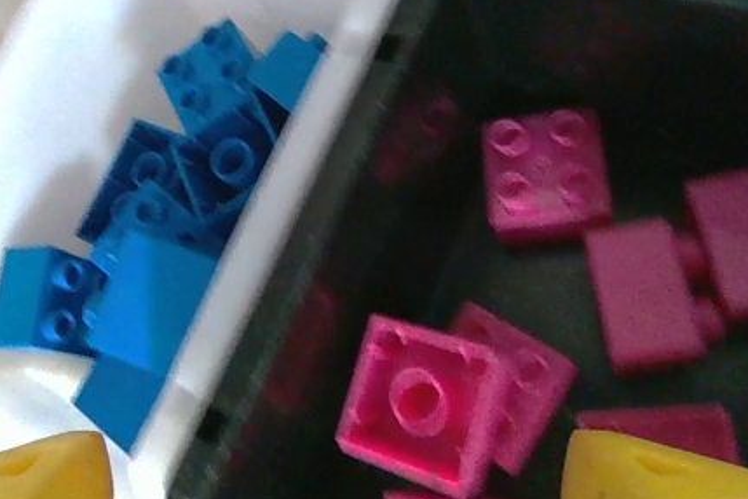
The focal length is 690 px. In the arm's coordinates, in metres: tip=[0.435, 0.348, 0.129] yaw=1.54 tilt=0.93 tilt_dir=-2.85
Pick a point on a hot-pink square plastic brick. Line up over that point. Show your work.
Hot-pink square plastic brick: at (428, 388)
Spot straight below the gripper: (458, 480)
Offset right in the picture ~ -0.006 m
Offset up in the picture ~ 0.020 m
Picture right, in the arm's axes = (cos(yaw), sin(yaw)) = (cos(1.54), sin(1.54)) = (0.031, 1.000)
Picture up, in the arm's axes = (-sin(yaw), cos(yaw)) = (-1.000, 0.031)
Move = offset right * picture right + offset up * picture up = -0.006 * (0.031, 1.000) + 0.020 * (-1.000, 0.031) = (-0.020, -0.005) m
New position = tip + move = (0.435, 0.348) + (-0.020, -0.005) = (0.415, 0.343) m
Distance to move = sqrt((-0.020)**2 + (-0.005)**2) = 0.021 m
Already lined up (within 0.02 m)? 0.021 >= 0.02, so no
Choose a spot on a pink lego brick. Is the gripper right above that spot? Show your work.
Pink lego brick: at (544, 157)
Spot straight below the gripper: (458, 480)
Offset right in the picture ~ 0.027 m
Offset up in the picture ~ 0.082 m
Picture right, in the arm's axes = (cos(yaw), sin(yaw)) = (cos(1.54), sin(1.54)) = (0.031, 1.000)
Picture up, in the arm's axes = (-sin(yaw), cos(yaw)) = (-1.000, 0.031)
Move = offset right * picture right + offset up * picture up = 0.027 * (0.031, 1.000) + 0.082 * (-1.000, 0.031) = (-0.081, 0.030) m
New position = tip + move = (0.435, 0.348) + (-0.081, 0.030) = (0.354, 0.378) m
Distance to move = sqrt((-0.081)**2 + 0.030**2) = 0.086 m
Lined up (within 0.02 m)? 0.086 >= 0.02, so no
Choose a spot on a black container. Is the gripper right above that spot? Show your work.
Black container: at (710, 65)
Spot straight below the gripper: (458, 480)
Offset right in the picture ~ 0.066 m
Offset up in the picture ~ 0.080 m
Picture right, in the arm's axes = (cos(yaw), sin(yaw)) = (cos(1.54), sin(1.54)) = (0.031, 1.000)
Picture up, in the arm's axes = (-sin(yaw), cos(yaw)) = (-1.000, 0.031)
Move = offset right * picture right + offset up * picture up = 0.066 * (0.031, 1.000) + 0.080 * (-1.000, 0.031) = (-0.078, 0.068) m
New position = tip + move = (0.435, 0.348) + (-0.078, 0.068) = (0.357, 0.416) m
Distance to move = sqrt((-0.078)**2 + 0.068**2) = 0.103 m
Lined up (within 0.02 m)? 0.103 >= 0.02, so no
